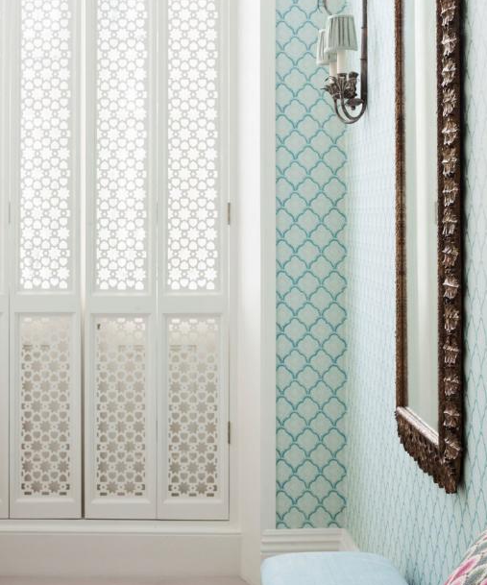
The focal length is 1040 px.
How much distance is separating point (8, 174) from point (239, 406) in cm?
121

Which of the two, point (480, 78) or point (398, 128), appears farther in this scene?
point (398, 128)

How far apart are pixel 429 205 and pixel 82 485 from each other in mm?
2053

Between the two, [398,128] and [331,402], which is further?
[331,402]

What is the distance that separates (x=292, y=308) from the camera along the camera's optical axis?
11.6 feet

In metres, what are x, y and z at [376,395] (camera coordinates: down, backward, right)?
(0.30, -3.08, 0.39)

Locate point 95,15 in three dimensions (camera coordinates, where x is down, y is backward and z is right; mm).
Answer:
(-1024, -3794, -548)

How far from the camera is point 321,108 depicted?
351 centimetres

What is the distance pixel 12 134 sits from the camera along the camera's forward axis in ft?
12.4

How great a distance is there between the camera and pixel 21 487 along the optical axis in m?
3.87

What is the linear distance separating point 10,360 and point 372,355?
1427 millimetres

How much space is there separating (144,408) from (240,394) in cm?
36

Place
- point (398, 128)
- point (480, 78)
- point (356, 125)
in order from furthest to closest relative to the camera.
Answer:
point (356, 125) → point (398, 128) → point (480, 78)

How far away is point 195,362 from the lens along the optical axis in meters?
3.88

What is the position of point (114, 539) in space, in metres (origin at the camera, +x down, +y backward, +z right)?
(0.91, -3.84, -0.47)

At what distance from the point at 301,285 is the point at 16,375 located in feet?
3.71

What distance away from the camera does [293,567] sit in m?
2.57

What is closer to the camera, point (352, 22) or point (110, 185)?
point (352, 22)

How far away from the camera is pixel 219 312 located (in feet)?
12.7

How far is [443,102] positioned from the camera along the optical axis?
2135 millimetres

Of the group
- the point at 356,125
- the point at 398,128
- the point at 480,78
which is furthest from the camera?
the point at 356,125

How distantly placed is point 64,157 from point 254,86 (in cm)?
77

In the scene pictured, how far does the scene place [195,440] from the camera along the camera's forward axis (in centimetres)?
389
